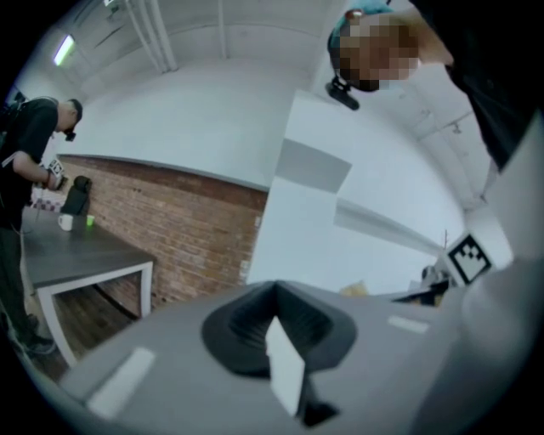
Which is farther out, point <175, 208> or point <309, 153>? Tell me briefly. Looks like point <175, 208>.
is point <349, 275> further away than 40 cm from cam yes
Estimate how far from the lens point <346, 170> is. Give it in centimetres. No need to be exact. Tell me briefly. The camera is 63 cm from point <346, 170>.
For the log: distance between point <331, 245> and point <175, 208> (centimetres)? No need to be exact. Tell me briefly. Estimated: 116 cm.
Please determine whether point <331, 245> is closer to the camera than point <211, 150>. no
